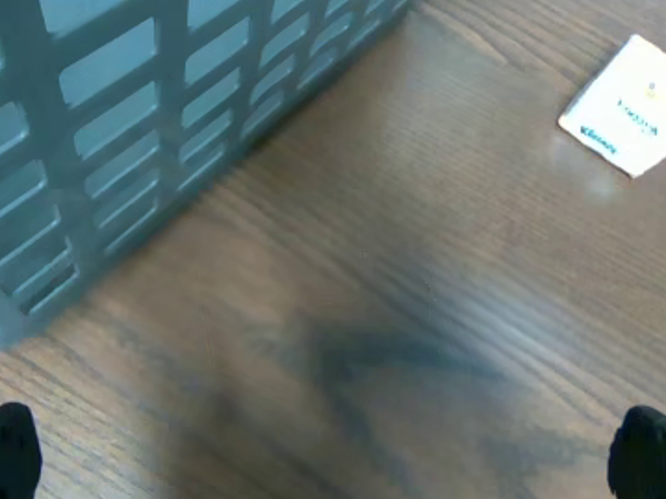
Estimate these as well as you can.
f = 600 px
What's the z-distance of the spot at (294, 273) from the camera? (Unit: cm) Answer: 27.4 cm.
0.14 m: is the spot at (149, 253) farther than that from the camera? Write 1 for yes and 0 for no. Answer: 1
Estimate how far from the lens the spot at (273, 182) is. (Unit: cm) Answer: 29.2 cm.
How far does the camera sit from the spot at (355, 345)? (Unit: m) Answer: 0.266 m.
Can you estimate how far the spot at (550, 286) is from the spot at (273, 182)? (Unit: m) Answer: 0.144 m.
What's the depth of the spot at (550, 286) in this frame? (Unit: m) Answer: 0.297 m.
